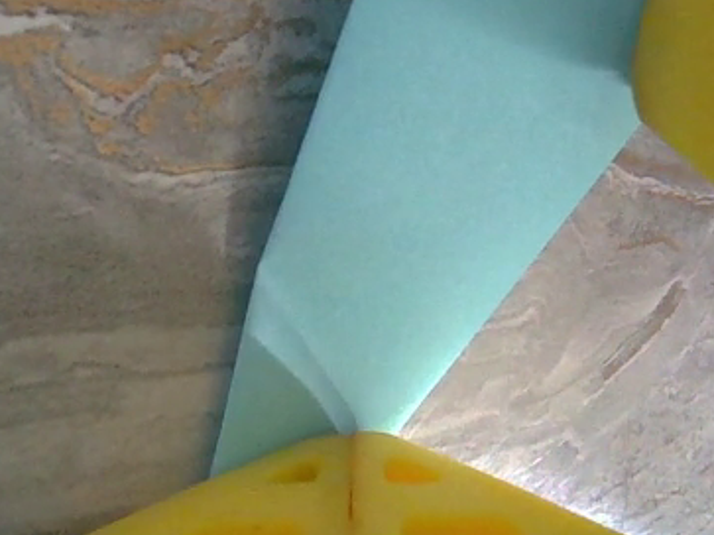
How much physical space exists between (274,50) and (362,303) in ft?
0.10

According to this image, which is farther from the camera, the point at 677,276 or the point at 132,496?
the point at 677,276

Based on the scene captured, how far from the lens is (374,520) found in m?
0.07

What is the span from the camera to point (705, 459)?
0.17m

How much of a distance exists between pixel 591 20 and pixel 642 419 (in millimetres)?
88

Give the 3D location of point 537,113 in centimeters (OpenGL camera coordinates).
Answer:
(2.0, 1.7, -8.5)

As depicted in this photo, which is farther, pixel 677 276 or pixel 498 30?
pixel 677 276

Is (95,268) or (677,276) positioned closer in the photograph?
(95,268)

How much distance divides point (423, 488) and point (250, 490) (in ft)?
0.06

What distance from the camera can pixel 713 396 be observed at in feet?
0.53

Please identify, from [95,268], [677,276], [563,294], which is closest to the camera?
[95,268]

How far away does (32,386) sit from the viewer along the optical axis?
69mm

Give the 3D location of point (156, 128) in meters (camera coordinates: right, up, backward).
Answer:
(-0.018, 0.013, -0.069)

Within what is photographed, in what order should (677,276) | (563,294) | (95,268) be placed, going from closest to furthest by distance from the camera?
(95,268)
(563,294)
(677,276)

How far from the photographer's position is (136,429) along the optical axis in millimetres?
78

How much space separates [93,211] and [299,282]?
0.02 meters

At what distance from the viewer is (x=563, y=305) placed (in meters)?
0.12

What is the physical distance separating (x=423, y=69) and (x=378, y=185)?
0.043 feet

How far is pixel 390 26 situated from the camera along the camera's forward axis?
7.7cm

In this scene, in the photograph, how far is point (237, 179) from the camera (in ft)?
0.25

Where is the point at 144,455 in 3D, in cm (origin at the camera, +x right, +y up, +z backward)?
(-2.1, -1.9, -7.9)

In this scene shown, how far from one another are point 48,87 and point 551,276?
0.08 m

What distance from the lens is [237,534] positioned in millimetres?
73
